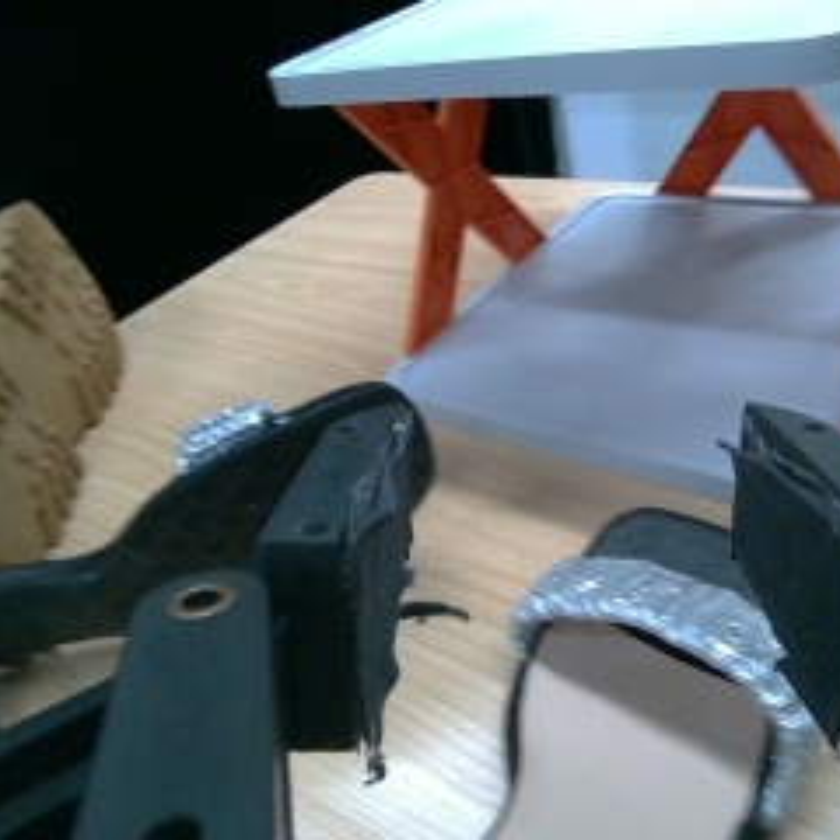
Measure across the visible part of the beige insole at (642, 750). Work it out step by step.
Actual size ≈ 6.9 cm
Endpoints: (518, 724), (757, 775)
Size in pixels = √((757 − 518)² + (775 − 724)²) = 244 px
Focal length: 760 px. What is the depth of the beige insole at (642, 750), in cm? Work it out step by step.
Depth = focal length × actual size ÷ size in pixels = 760 × 6.9 ÷ 244 = 21.5 cm
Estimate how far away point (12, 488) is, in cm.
35.1
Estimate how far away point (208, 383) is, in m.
0.470
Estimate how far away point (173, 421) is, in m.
0.442
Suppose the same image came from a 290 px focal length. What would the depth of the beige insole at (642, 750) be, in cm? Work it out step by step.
Depth = focal length × actual size ÷ size in pixels = 290 × 6.9 ÷ 244 = 8.2 cm
